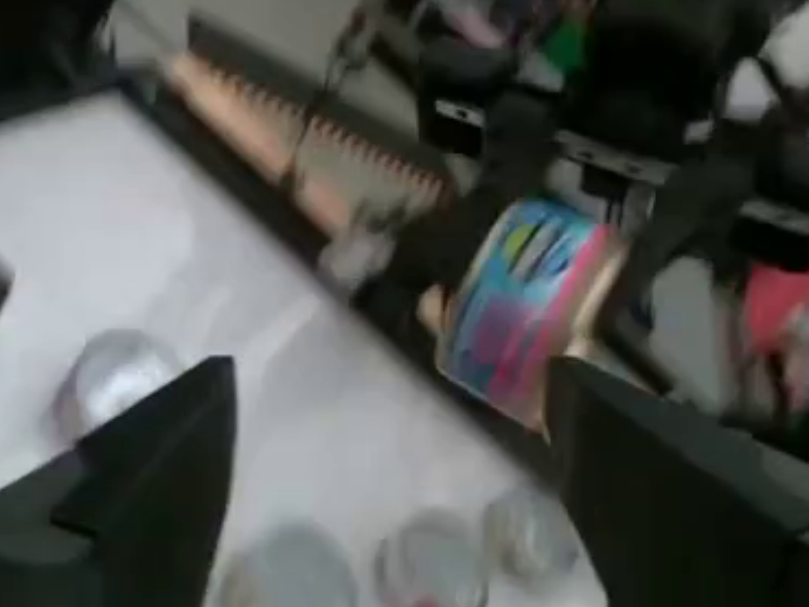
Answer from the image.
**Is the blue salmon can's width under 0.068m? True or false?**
true

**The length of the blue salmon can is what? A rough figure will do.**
0.07m

